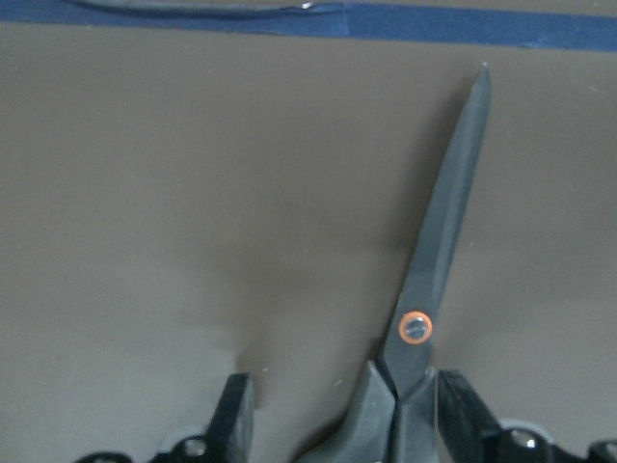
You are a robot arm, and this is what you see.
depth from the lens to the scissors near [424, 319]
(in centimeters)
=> The camera is 14.5 centimeters from the scissors near [424, 319].
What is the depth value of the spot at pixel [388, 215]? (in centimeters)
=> I'd say 14.5 centimeters.
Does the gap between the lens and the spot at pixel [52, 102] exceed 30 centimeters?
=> No
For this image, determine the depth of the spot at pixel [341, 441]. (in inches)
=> That's 5.9 inches.
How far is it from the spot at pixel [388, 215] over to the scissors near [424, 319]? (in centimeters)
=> Approximately 3.6 centimeters.
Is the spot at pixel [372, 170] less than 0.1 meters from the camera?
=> No
